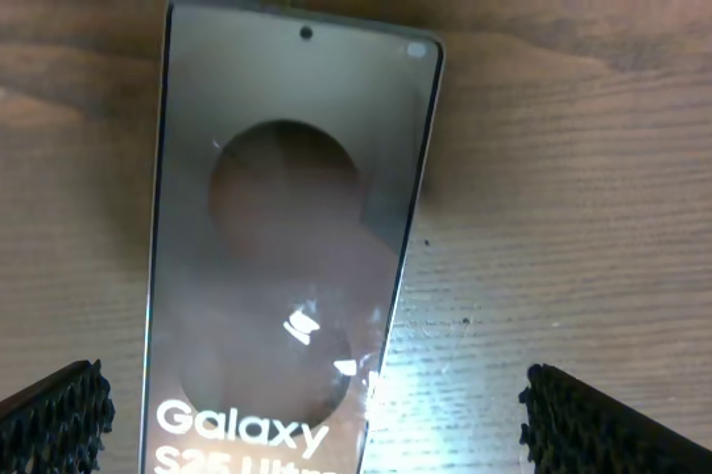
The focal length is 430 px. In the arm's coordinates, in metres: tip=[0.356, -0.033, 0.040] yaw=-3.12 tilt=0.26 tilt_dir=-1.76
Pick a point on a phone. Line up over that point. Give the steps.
Phone: pixel (301, 90)
Going straight down, the gripper lands at: (316, 320)
Gap right in the picture: about -0.005 m
Gap up in the picture: about 0.067 m
Picture right, in the arm's axes = (cos(yaw), sin(yaw)) = (cos(-3.12), sin(-3.12)) = (-1.000, -0.022)
Picture up, in the arm's axes = (-sin(yaw), cos(yaw)) = (0.022, -1.000)
Move = gap right * picture right + gap up * picture up = -0.005 * (-1.000, -0.022) + 0.067 * (0.022, -1.000) = (0.006, -0.067) m
Target = tip + move = (0.356, -0.033) + (0.006, -0.067) = (0.362, -0.100) m
Distance to move = sqrt(0.006^2 + (-0.067)^2) = 0.067 m
Already lined up (within 0.02 m)? 0.067 >= 0.02, so no
